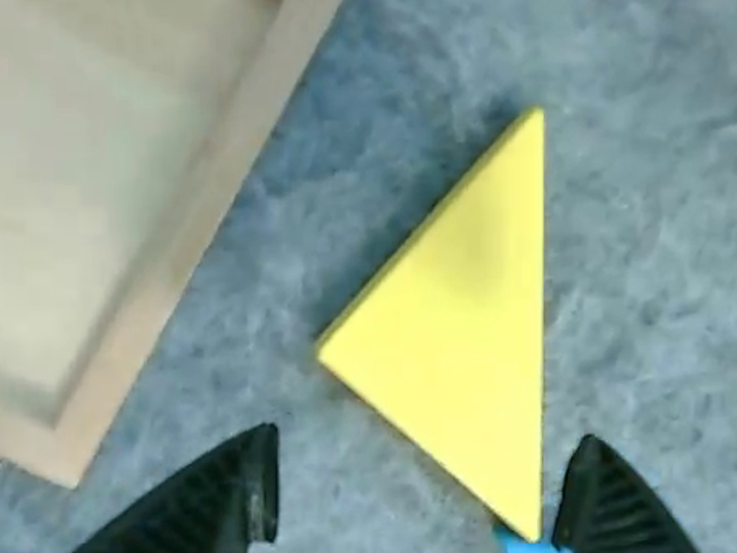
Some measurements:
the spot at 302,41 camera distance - 6 in
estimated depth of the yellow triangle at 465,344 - 6 in
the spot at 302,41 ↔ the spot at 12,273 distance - 3 in
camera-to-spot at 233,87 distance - 6 in
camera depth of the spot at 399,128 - 6 in
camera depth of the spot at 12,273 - 6 in
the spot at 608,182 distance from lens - 7 in
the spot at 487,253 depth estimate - 6 in
